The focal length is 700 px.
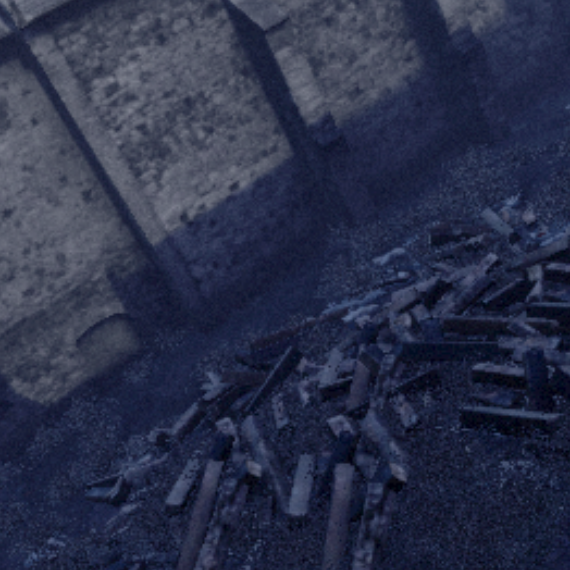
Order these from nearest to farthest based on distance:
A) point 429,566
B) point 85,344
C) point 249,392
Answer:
point 429,566 < point 249,392 < point 85,344

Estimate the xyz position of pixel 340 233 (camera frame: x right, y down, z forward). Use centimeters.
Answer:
(131, -104, 1711)

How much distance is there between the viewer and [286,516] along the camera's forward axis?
6866 mm

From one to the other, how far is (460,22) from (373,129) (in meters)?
2.96

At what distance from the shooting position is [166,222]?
15660 mm

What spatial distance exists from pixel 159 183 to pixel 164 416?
5363 mm

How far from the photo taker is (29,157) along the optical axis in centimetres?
1503

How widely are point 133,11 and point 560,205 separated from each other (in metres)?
9.26

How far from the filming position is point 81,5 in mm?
14880

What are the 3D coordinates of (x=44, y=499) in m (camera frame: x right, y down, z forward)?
(-4.13, 3.71, 11.41)

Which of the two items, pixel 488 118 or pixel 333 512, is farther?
pixel 488 118

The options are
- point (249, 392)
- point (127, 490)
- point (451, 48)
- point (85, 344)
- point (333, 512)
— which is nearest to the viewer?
point (333, 512)

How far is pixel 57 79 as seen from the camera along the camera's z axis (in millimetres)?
14663

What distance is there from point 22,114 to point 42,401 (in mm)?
5907

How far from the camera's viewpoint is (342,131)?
53.1 ft

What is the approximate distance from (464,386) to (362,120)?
11.0m

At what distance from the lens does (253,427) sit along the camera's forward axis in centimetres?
903

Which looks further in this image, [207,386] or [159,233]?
[159,233]

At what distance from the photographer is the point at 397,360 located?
8.65 metres

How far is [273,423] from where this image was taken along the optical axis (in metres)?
9.51

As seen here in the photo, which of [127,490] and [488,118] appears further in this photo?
[488,118]

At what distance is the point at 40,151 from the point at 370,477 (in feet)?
36.2

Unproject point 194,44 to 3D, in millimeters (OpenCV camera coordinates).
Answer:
(-1908, -4814, 15926)
